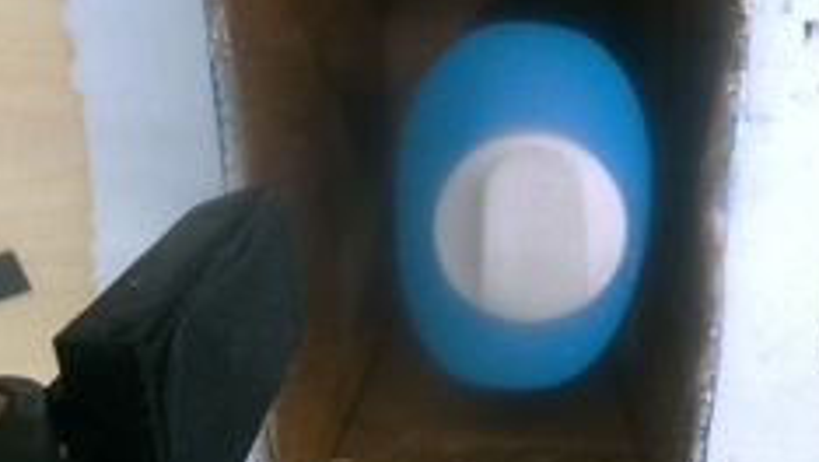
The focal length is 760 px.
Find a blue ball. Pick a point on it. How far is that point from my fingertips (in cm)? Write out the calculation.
Where the fingertips would meet: pixel (559, 222), depth ≈ 11.2 cm
Blue ball: pixel (523, 155), depth ≈ 12.1 cm
Ahead = object depth - fingertip depth = 12.1 - 11.2 = 0.9 cm
Right of the fingertips ≈ -0.5 cm
Down from the fingertips ≈ -1.0 cm
Distance = sqrt(ahead^2 + right^2 + down^2) = sqrt(0.9^2 + (-0.5)^2 + (-1.0)^2) = 1.4 cm
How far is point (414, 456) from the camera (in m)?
0.211
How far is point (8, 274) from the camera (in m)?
0.341
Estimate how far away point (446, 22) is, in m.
0.300
